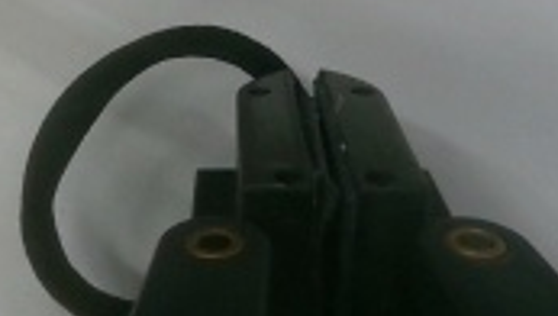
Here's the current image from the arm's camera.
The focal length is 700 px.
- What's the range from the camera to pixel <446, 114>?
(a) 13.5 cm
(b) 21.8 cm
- (a) 13.5 cm
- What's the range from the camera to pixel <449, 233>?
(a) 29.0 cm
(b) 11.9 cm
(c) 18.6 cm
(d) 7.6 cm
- (d) 7.6 cm
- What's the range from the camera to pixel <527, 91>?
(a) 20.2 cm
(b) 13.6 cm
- (b) 13.6 cm
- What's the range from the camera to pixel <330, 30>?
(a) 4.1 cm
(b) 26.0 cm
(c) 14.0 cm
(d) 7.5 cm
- (c) 14.0 cm
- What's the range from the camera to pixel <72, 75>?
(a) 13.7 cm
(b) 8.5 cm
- (a) 13.7 cm
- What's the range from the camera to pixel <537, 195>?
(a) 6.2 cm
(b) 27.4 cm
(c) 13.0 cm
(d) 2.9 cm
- (c) 13.0 cm
